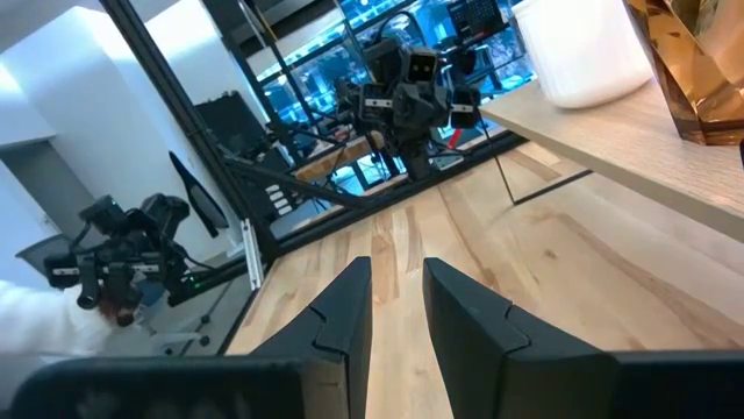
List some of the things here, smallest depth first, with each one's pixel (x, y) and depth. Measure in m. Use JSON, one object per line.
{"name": "amber glass vase", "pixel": [694, 48], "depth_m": 0.167}
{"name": "wooden shelf", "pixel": [634, 141], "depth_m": 0.208}
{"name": "white cup", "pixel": [581, 52], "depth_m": 0.259}
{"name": "office chair", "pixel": [205, 206], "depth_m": 4.249}

